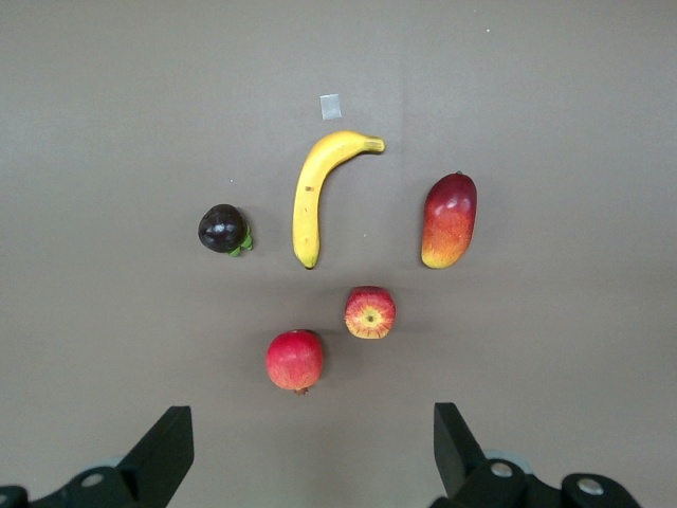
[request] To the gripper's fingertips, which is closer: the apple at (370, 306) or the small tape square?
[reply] apple
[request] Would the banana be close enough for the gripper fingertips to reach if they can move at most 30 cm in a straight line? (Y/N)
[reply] N.
